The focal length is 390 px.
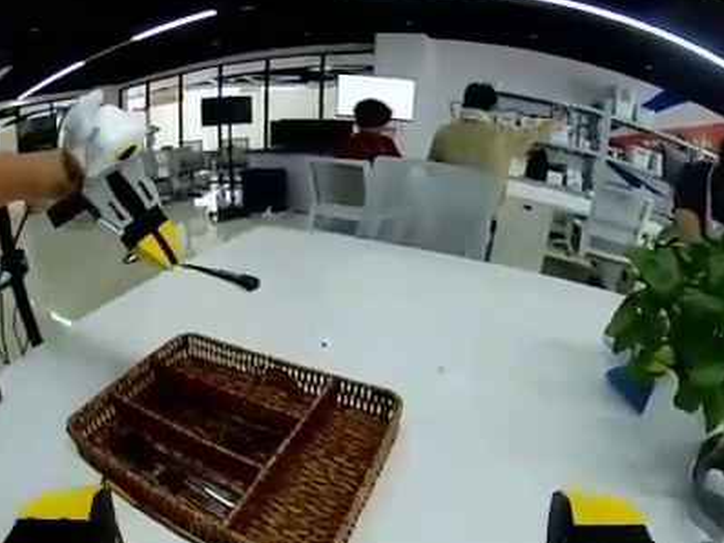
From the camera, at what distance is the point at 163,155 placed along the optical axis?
16.713 feet

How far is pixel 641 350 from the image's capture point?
0.447 m

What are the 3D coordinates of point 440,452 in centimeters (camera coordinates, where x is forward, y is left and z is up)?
(43.3, -10.2, -22.1)

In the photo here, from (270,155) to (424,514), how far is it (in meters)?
4.736

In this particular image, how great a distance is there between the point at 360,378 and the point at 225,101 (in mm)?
4156

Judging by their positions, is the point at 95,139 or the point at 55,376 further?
the point at 55,376

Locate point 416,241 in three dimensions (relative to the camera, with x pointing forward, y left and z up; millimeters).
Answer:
(1310, -188, 105)

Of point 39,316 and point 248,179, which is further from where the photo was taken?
point 248,179

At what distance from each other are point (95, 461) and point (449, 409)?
18.61 inches

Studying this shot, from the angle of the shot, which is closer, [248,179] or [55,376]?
[55,376]

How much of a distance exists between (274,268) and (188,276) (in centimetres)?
21.6

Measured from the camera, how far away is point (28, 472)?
0.964 ft

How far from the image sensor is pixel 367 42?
4.953 metres

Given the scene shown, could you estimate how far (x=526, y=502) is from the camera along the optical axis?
35.9cm

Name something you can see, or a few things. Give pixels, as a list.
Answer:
- tray (351, 502)

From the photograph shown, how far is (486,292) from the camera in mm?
901

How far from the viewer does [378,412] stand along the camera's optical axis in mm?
471

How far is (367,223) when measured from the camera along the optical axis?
1.373 m
